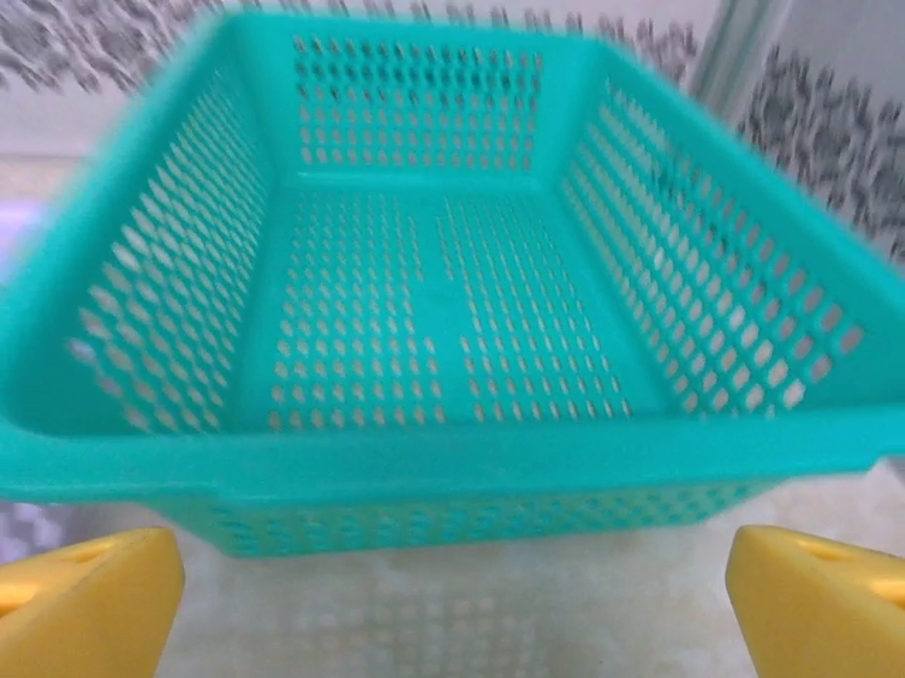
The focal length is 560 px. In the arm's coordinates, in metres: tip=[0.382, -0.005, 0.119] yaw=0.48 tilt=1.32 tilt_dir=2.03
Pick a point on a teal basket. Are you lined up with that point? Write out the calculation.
Teal basket: at (388, 283)
Going straight down, the gripper lands: below the image
Error right in the image ≈ -0.029 m
Error up in the image ≈ 0.215 m
Image right, in the arm's axes = (cos(yaw), sin(yaw)) = (cos(0.48), sin(0.48)) = (0.887, 0.462)
Image up, in the arm's axes = (-sin(yaw), cos(yaw)) = (-0.462, 0.887)
Move = error right × image right + error up × image up = -0.029 × (0.887, 0.462) + 0.215 × (-0.462, 0.887) = (-0.125, 0.177) m
New position = tip + move = (0.382, -0.005) + (-0.125, 0.177) = (0.257, 0.172) m
Length of the move = √((-0.125)² + 0.177²) = 0.217 m
Lined up (within 0.02 m)? 0.217 ≥ 0.02, so no
